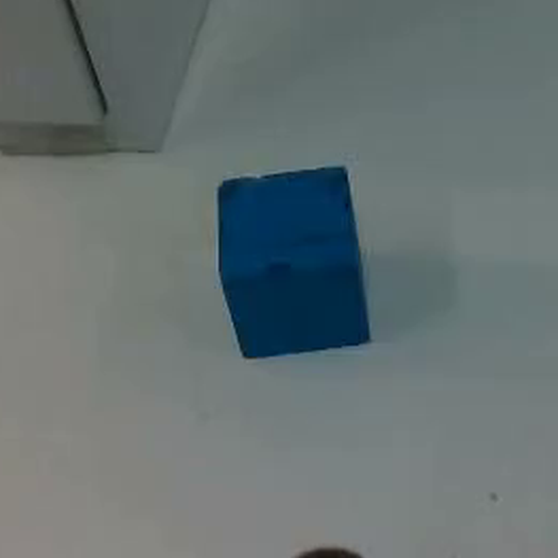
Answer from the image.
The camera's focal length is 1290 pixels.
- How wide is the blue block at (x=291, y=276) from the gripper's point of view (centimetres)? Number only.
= 4.8
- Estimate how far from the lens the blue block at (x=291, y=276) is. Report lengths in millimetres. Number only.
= 457
